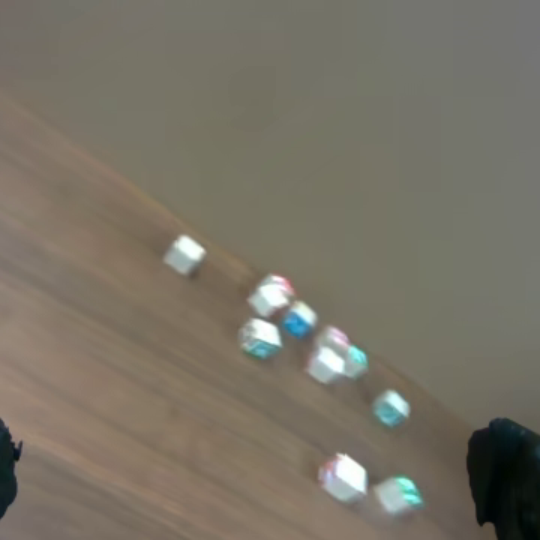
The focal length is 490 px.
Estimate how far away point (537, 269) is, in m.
0.642
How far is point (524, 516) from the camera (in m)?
0.082
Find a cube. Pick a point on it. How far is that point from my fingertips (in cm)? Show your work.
Where the fingertips would meet: pixel (246, 444), depth: about 9.5 cm
Cube: pixel (341, 473), depth: about 49.1 cm
Ahead = object depth - fingertip depth = 49.1 - 9.5 = 39.6 cm
Right of the fingertips: about 9.1 cm
Down from the fingertips: about 17.0 cm
Distance = sqrt(ahead^2 + right^2 + down^2) = sqrt(39.6^2 + 9.1^2 + 17.0^2) = 44.0 cm
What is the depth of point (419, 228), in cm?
63.1
